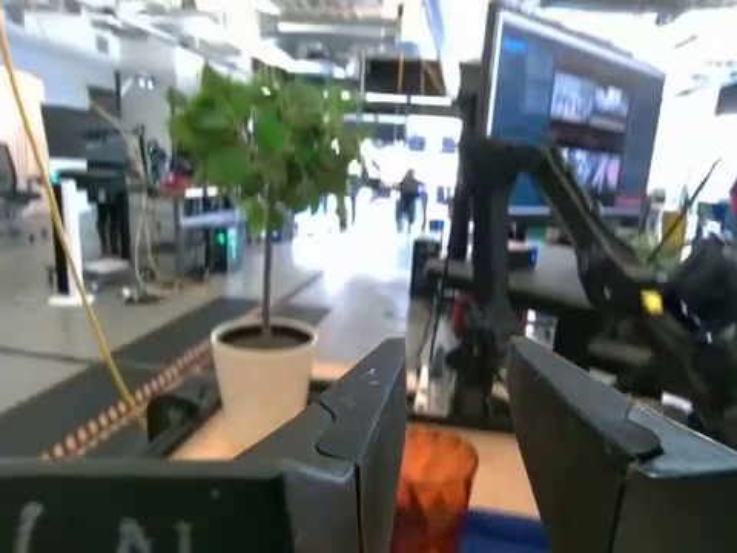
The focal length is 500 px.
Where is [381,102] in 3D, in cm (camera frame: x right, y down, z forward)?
(16.1, -199.5, 570.5)

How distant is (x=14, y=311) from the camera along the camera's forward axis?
4.03 metres

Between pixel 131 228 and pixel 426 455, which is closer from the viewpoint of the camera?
pixel 426 455

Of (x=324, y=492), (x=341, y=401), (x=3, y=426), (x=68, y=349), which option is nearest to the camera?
(x=324, y=492)

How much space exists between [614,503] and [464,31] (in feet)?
19.75

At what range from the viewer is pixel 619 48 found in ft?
4.06

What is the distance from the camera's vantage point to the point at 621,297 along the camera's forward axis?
0.51 meters

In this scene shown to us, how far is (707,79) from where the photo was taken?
16.108ft

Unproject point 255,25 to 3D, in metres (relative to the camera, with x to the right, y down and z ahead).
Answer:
(-1.244, -2.799, 5.649)

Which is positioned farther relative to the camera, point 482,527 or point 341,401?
point 482,527

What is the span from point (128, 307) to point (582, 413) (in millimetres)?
4683

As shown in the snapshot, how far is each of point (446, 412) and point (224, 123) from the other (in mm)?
495

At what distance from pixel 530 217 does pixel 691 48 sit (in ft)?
17.49

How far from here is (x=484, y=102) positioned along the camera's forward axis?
3.435 ft

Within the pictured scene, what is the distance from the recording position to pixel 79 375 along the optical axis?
2.99 m

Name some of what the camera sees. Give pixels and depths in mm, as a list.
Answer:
- cup (436,467): 452 mm

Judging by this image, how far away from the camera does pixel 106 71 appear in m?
5.42

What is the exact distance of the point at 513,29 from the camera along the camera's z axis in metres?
1.03
